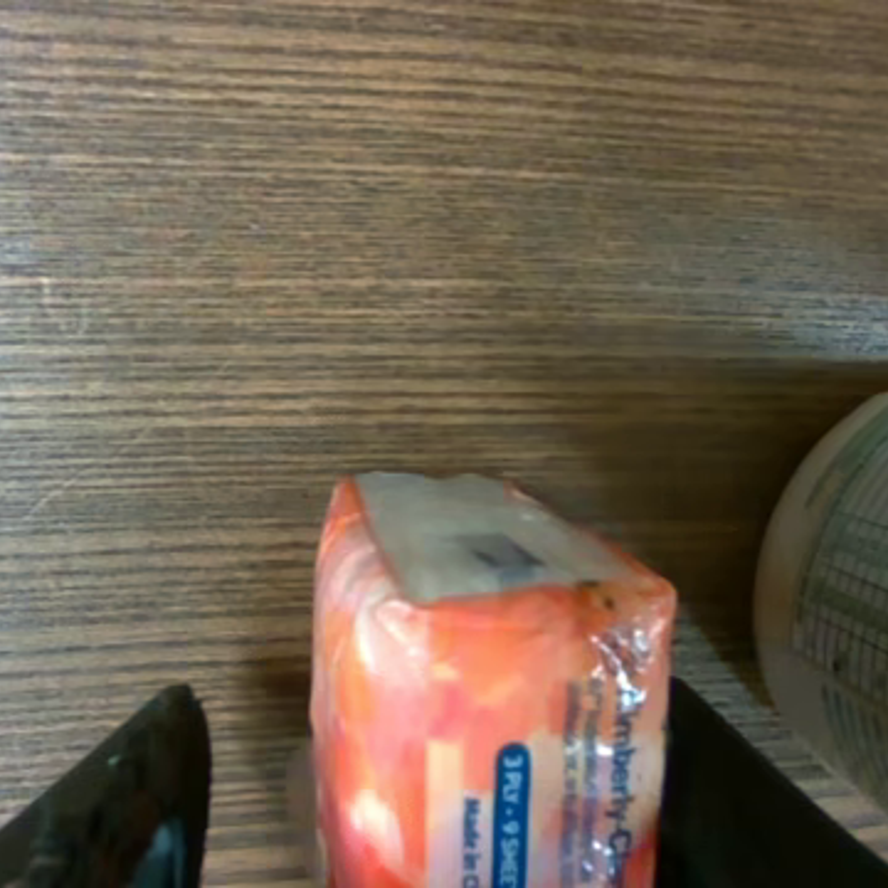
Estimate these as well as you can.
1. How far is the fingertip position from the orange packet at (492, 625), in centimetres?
3.9 centimetres
